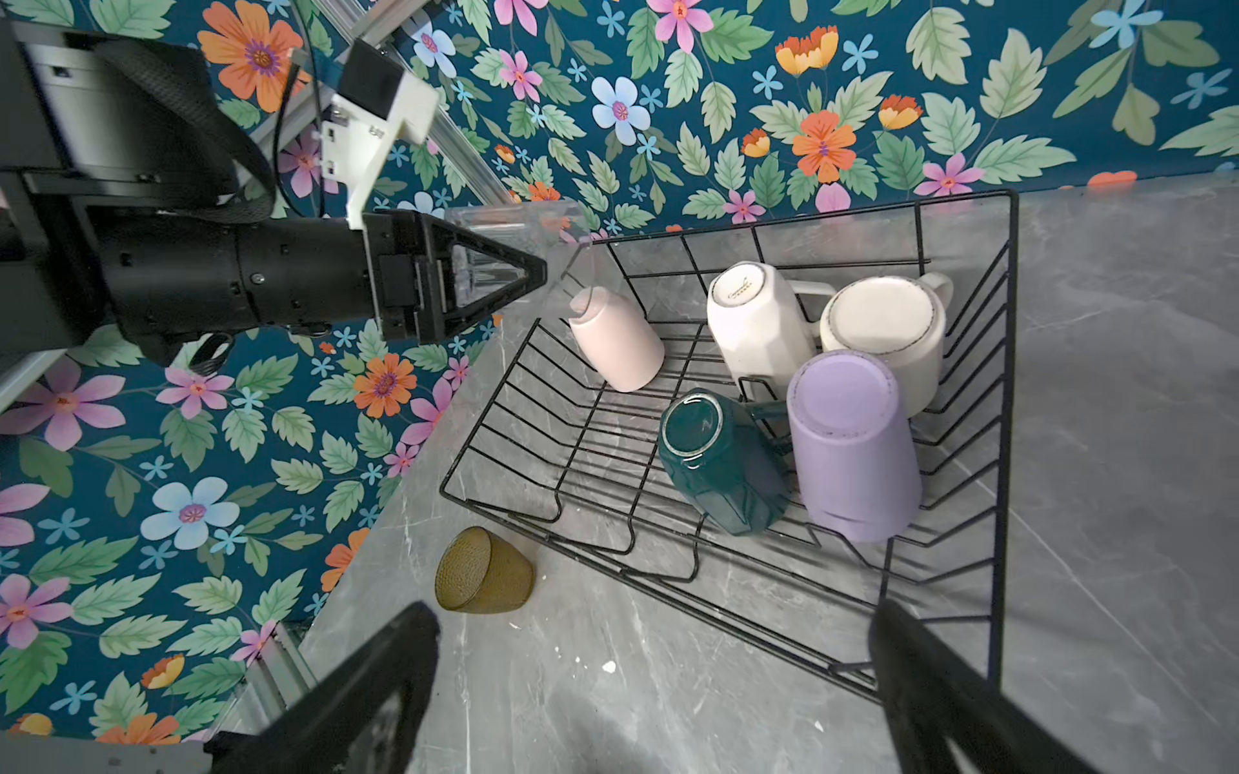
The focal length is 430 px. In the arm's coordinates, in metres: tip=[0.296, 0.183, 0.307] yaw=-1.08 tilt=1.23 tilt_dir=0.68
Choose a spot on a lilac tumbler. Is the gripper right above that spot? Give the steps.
Lilac tumbler: pixel (858, 471)
Going straight down, the gripper lands at: (851, 732)
Offset right in the image ≈ 0.054 m
Offset up in the image ≈ 0.105 m
Image right, in the arm's axes = (cos(yaw), sin(yaw)) = (cos(-1.08), sin(-1.08)) = (0.471, -0.882)
Image up, in the arm's axes = (-sin(yaw), cos(yaw)) = (0.882, 0.471)
Move = offset right · image right + offset up · image up = 0.054 · (0.471, -0.882) + 0.105 · (0.882, 0.471) = (0.118, 0.002) m
New position = tip + move = (0.296, 0.183) + (0.118, 0.002) = (0.414, 0.185) m
Length of the move = √(0.118² + 0.002²) = 0.118 m
Lined up (within 0.02 m)? 0.118 ≥ 0.02, so no
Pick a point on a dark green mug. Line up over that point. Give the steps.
Dark green mug: pixel (725, 466)
Going straight down, the gripper lands at: (851, 732)
Offset right in the image ≈ -0.023 m
Offset up in the image ≈ 0.128 m
Image right, in the arm's axes = (cos(yaw), sin(yaw)) = (cos(-1.08), sin(-1.08)) = (0.471, -0.882)
Image up, in the arm's axes = (-sin(yaw), cos(yaw)) = (0.882, 0.471)
Move = offset right · image right + offset up · image up = -0.023 · (0.471, -0.882) + 0.128 · (0.882, 0.471) = (0.102, 0.081) m
New position = tip + move = (0.296, 0.183) + (0.102, 0.081) = (0.398, 0.264) m
Length of the move = √(0.102² + 0.081²) = 0.130 m
Lined up before the move (within 0.02 m)? 0.130 ≥ 0.02, so no
